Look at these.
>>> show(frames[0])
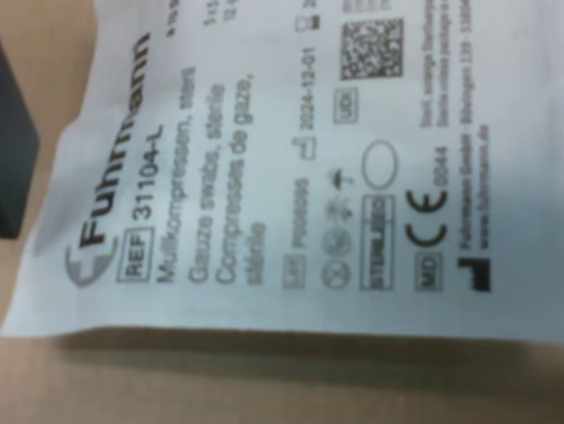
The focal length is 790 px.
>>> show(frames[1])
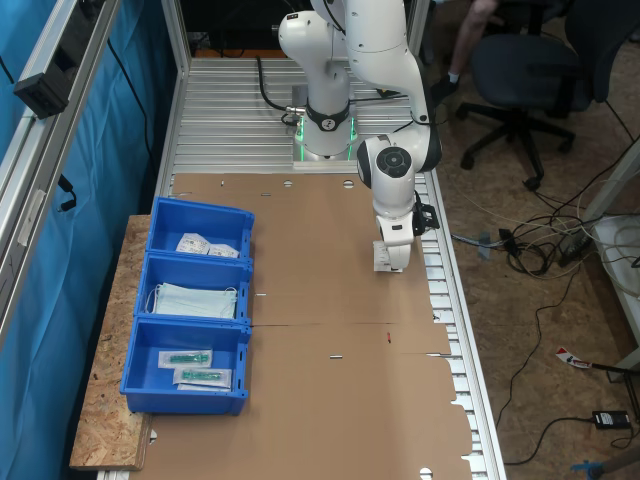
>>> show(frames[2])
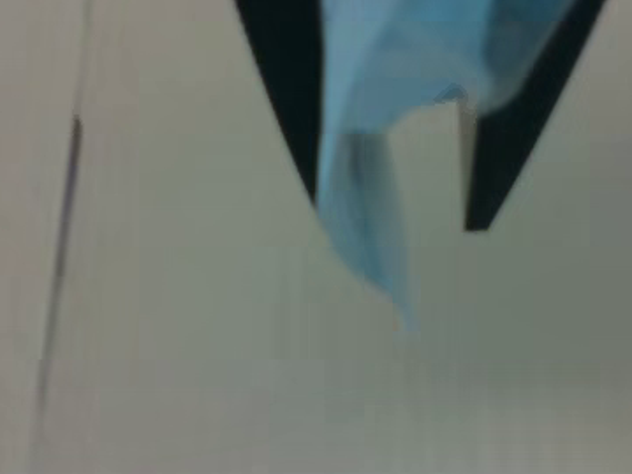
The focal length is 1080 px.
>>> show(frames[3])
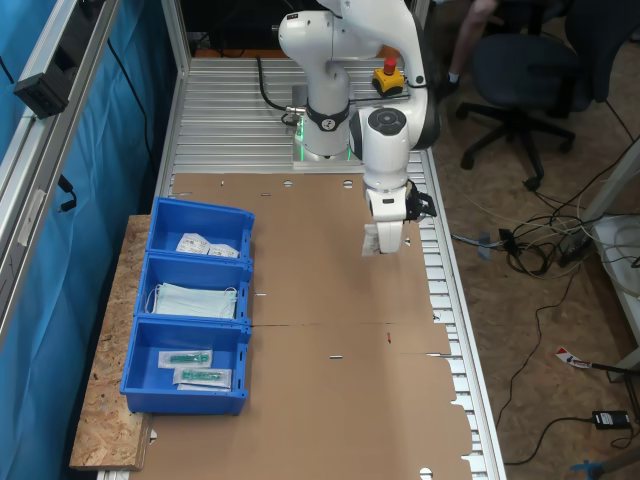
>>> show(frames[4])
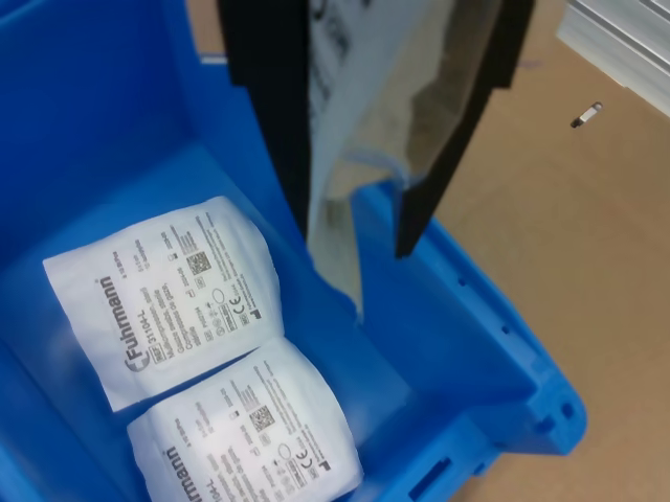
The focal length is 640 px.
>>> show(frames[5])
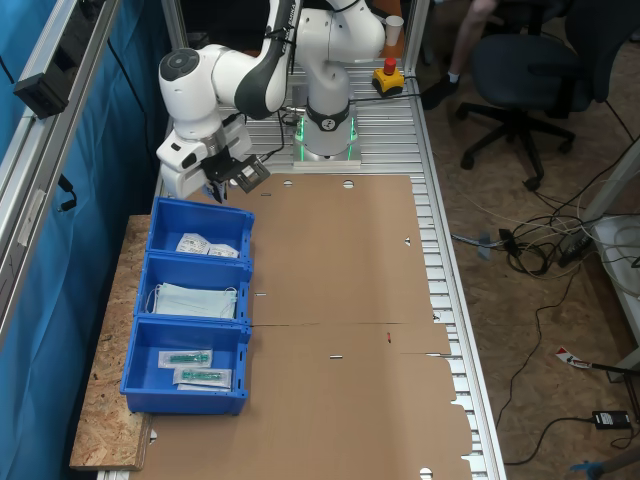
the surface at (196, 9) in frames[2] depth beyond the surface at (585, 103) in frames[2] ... 1.6 in
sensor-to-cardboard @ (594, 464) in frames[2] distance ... 8.9 in
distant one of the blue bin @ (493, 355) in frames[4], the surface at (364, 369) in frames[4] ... The surface at (364, 369) in frames[4]
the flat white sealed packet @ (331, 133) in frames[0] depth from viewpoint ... 4.2 in
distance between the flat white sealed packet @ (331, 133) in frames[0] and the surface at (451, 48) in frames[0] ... 0.8 in
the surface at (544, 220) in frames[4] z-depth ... 14.3 in
